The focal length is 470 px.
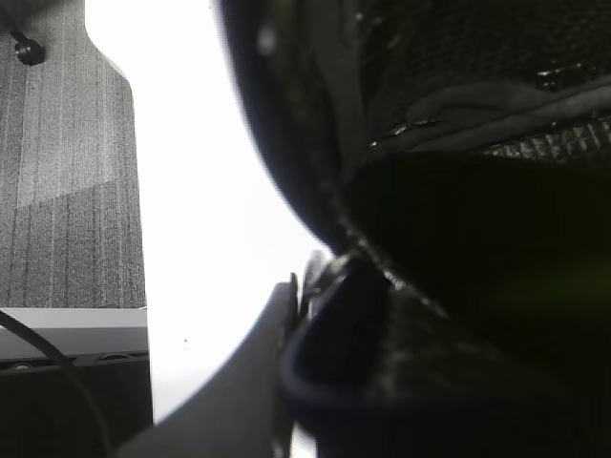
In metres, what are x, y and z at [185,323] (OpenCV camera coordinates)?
(-0.048, 0.044, 0.184)

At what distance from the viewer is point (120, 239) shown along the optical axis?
3.713 feet

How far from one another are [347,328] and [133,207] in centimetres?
116.0

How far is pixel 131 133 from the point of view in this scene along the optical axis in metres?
1.27

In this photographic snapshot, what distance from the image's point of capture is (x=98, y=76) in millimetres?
1404

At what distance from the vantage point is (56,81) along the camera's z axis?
4.723ft

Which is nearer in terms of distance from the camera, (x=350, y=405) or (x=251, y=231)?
(x=350, y=405)

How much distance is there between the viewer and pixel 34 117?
1390 mm

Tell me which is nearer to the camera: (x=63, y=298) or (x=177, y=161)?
(x=177, y=161)

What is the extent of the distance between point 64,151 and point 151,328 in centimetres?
129.2

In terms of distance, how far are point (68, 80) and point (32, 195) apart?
1.287 feet

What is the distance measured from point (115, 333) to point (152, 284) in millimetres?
546

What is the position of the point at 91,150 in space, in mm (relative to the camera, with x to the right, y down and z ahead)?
(-589, -167, 1282)

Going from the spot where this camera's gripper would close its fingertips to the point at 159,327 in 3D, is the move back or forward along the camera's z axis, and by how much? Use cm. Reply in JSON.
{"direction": "forward", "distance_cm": 6.4}

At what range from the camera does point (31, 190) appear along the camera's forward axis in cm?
126.7

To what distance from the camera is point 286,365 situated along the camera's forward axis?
7.9 cm

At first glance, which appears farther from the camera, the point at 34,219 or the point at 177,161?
the point at 34,219

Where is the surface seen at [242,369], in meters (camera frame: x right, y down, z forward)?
(-0.011, 0.026, 0.078)

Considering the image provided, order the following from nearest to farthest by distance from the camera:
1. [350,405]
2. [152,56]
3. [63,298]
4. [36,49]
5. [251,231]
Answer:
1. [350,405]
2. [251,231]
3. [152,56]
4. [63,298]
5. [36,49]

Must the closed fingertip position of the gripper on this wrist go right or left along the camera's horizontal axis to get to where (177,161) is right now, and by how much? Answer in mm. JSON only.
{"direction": "left", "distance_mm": 60}

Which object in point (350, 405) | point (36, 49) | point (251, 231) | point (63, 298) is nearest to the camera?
point (350, 405)

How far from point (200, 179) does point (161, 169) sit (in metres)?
0.02

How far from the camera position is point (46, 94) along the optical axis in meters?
1.42

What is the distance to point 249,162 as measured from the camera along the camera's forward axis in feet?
0.70

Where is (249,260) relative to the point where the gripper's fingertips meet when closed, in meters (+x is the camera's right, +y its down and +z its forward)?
(-0.023, -0.005, 0.070)

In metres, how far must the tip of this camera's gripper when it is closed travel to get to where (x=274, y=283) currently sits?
0.07
